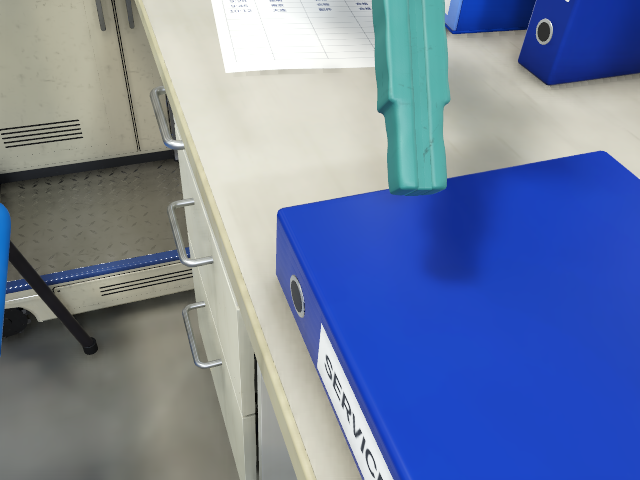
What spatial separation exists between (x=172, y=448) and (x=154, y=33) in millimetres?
755

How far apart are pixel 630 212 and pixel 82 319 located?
1.17 m

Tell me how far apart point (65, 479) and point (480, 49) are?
95.1cm

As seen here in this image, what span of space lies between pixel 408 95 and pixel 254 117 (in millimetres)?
279

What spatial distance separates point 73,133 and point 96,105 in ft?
0.28

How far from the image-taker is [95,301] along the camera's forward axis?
1212 millimetres

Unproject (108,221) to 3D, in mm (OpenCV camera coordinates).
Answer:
(-457, -40, 1269)

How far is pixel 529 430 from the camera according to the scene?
237 millimetres

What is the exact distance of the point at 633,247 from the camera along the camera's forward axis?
0.32m

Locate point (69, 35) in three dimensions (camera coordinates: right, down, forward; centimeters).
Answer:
(-50.0, -40.8, 117.0)

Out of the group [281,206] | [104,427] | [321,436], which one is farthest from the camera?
[104,427]

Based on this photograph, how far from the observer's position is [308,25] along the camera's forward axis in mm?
652

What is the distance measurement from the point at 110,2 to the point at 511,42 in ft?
2.76

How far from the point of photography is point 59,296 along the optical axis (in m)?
1.17

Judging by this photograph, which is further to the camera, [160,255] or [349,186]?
[160,255]

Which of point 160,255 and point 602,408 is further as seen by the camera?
point 160,255

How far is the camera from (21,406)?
1110mm

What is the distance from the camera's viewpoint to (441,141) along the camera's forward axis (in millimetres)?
247

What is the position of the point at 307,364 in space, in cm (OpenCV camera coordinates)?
(-0.7, 6.8, 32.0)

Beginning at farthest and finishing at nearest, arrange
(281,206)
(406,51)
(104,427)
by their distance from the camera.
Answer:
1. (104,427)
2. (281,206)
3. (406,51)

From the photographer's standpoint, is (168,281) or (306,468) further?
(168,281)

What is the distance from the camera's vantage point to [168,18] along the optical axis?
2.111 ft

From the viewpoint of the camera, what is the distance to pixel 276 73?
565 millimetres
